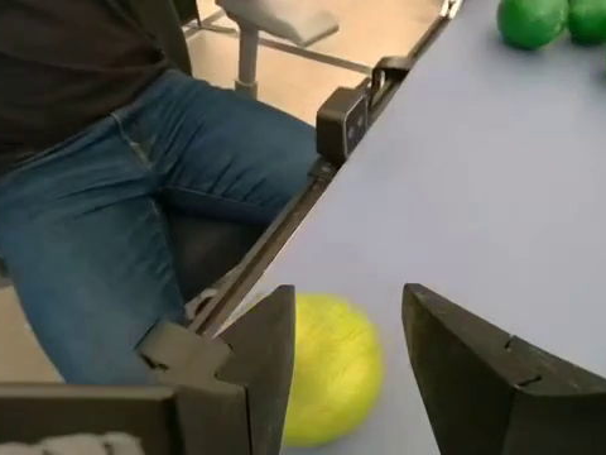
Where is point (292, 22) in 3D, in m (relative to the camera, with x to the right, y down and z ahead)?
(-0.017, -0.319, 0.633)

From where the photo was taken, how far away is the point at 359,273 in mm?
287

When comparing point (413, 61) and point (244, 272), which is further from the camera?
point (413, 61)

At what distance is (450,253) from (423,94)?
0.218 metres

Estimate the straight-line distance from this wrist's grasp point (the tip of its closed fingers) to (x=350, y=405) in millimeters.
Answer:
102

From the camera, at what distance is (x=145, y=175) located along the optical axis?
57.9cm

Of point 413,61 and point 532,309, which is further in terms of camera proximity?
point 413,61

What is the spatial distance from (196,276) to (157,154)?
0.187 meters

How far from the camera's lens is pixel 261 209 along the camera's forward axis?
614 millimetres

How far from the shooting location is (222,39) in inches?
76.03

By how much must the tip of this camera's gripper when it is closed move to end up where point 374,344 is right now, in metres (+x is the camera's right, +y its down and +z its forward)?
(0.024, 0.040, 0.096)

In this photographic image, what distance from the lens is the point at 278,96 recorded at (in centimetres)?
162.1

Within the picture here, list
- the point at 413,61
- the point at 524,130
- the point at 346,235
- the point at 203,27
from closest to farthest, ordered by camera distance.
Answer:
the point at 346,235
the point at 524,130
the point at 413,61
the point at 203,27

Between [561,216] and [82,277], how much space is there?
0.495 meters

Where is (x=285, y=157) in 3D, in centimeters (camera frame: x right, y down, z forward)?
(-2.5, -10.4, 60.7)

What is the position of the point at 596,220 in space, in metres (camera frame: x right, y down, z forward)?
(0.233, -0.005, 0.317)

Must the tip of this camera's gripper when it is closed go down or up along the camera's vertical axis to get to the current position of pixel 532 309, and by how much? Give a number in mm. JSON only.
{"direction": "down", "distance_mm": 35}

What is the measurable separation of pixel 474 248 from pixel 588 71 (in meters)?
0.331

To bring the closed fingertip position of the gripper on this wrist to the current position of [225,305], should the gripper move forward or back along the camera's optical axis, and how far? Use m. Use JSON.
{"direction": "forward", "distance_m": 0.164}

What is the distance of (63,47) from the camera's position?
48.7cm

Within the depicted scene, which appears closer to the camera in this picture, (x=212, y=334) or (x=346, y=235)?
(x=212, y=334)

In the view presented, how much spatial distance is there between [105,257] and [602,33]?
640 mm

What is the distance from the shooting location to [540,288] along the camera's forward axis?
0.277 metres

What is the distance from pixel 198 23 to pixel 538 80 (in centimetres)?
191.5

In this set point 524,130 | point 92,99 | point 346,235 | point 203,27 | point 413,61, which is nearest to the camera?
point 346,235

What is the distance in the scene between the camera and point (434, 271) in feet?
0.946

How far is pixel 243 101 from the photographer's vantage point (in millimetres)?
659
